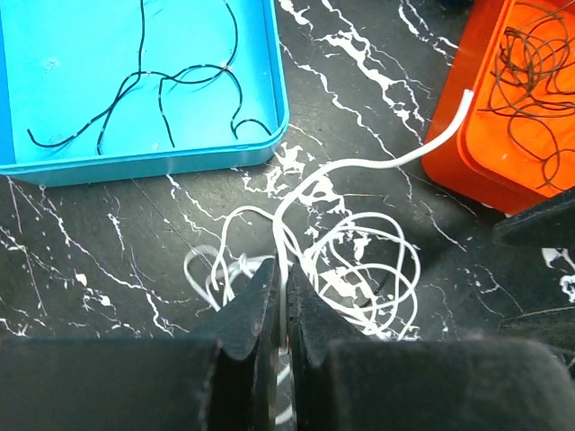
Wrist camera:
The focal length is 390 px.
What is the depth value of the point at (276, 162) (centimeters)? Say it as you would aloud.
Twenty-nine centimetres.
Estimate the camera's range to the point at (213, 76). In centimeters, please. Say it as you would aloud.
Twenty-eight centimetres.
Give me the depth of the point at (262, 83). In centimeters, please. Say it as you would aloud.
Twenty-nine centimetres.
Using depth, how far is the point at (4, 87) from the point at (322, 106) (centimeters)? Say it as you would aloud.
Twenty-two centimetres.
How far does the camera sit from the point at (501, 177) (centimeters)? Say it as you would aloud.
Twenty-five centimetres.
In three-dimensional space, how far apart are the point at (501, 177) and the point at (196, 186) (centimeters)? Say it as you would aloud.
Twenty-one centimetres.
I'd like the distance from the camera to the point at (196, 186). In centimeters, please. Say it as you would aloud.
Twenty-eight centimetres.
What is the distance between the camera and the point at (4, 87) (centimeters)? Say it as you would aloud.
Twenty-six centimetres.
